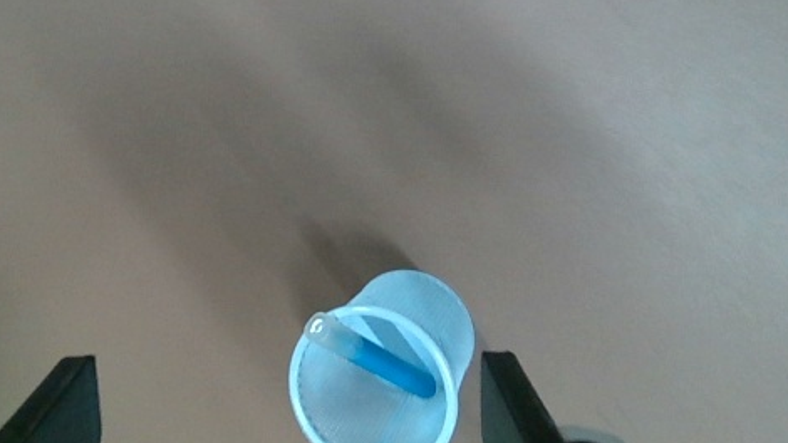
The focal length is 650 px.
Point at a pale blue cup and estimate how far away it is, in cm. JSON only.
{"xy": [384, 396], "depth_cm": 39.7}
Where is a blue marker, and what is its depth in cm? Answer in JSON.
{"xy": [374, 356], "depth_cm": 35.6}
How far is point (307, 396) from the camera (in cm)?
35.2
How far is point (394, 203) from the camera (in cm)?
42.2
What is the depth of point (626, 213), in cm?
37.2
